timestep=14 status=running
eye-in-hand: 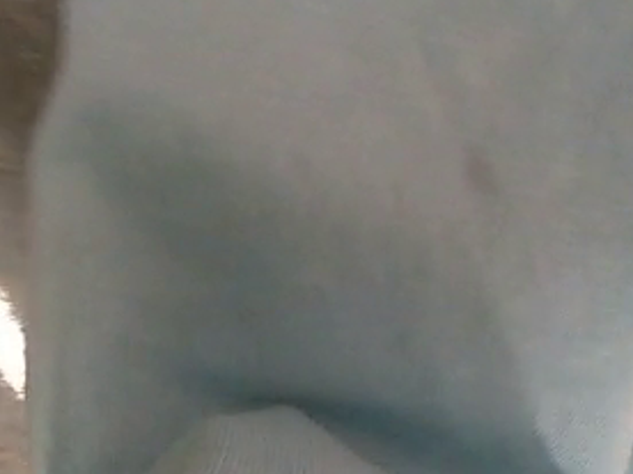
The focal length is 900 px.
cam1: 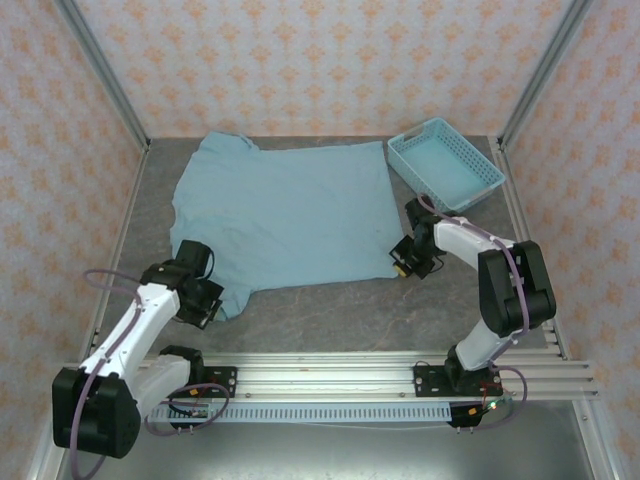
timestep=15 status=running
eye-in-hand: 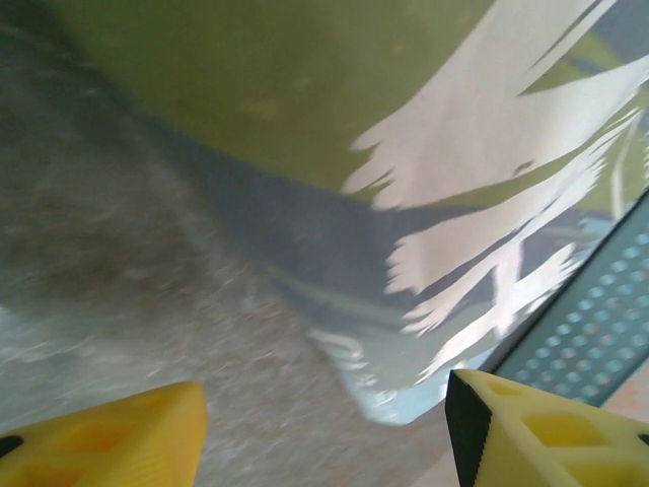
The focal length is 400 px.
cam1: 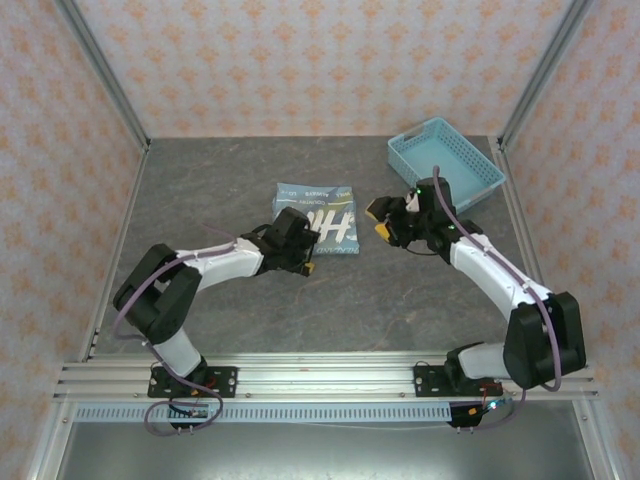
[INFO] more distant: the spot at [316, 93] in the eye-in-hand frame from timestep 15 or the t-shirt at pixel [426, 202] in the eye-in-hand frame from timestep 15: the t-shirt at pixel [426, 202] in the eye-in-hand frame from timestep 15
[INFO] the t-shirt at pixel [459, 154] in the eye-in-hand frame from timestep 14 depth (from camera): 5 inches
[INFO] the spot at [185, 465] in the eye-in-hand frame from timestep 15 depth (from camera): 3 inches
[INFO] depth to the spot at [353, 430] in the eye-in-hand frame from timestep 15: 10 inches
